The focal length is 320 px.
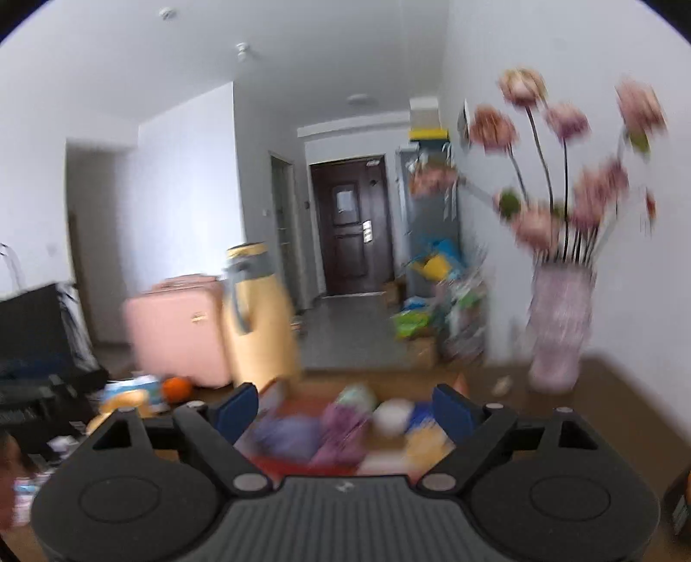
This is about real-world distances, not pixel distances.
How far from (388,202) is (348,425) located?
454.3 centimetres

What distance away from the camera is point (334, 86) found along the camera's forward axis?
2888mm

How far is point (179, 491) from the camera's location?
0.048 meters

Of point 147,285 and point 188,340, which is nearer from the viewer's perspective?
point 188,340

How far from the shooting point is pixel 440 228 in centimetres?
293.6

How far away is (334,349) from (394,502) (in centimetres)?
296.1

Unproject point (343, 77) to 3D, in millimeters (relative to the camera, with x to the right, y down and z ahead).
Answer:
(-32, -2423, 2674)

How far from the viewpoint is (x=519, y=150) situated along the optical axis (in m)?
1.065

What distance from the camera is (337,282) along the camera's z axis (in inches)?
197.93

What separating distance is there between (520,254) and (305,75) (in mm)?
2715

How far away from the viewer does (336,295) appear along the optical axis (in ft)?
16.732

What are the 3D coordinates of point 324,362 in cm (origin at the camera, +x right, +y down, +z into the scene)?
(-19.4, 42.5, 275.1)

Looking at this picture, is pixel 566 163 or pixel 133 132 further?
pixel 133 132

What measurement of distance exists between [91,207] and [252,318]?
4.245 meters

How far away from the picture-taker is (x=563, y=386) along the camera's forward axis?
50.5 centimetres

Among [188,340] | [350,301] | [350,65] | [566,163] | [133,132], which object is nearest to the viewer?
[566,163]

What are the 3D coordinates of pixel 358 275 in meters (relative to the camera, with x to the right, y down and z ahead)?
(0.178, -0.576, 4.937)

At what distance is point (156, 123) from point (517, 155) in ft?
11.574

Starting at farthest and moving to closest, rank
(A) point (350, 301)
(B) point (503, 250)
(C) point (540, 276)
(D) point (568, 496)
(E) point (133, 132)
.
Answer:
(A) point (350, 301) → (E) point (133, 132) → (B) point (503, 250) → (C) point (540, 276) → (D) point (568, 496)

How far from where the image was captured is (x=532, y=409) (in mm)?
477

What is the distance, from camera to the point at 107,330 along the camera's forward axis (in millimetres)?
3494

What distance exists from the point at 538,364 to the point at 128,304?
92.4 cm
